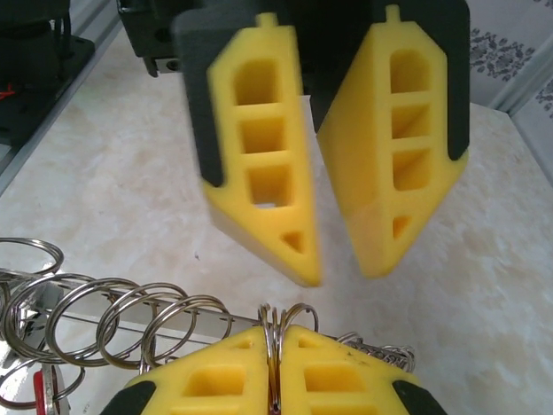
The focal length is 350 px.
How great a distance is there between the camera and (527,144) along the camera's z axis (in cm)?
66.3

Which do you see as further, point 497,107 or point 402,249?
point 497,107

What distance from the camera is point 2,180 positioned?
310 mm

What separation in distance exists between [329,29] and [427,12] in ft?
0.11

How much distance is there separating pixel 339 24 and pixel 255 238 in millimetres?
67

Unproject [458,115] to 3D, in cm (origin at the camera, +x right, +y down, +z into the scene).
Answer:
(4.6, -2.3, 8.8)

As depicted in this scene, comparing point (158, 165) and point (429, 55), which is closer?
point (429, 55)

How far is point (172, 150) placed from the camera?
38.7cm

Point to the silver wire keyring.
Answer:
(276, 318)

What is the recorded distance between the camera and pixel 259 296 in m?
0.31

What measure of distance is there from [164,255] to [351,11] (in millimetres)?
263

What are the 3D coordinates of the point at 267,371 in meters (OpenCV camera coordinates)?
(-0.002, 0.032, 0.068)

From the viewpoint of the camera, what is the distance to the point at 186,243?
321 millimetres

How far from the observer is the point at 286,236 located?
0.09 metres

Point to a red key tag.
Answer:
(40,388)

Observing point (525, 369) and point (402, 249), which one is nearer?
point (402, 249)

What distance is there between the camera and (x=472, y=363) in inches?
12.80

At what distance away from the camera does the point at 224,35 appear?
0.08 metres

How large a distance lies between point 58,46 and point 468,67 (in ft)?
1.51
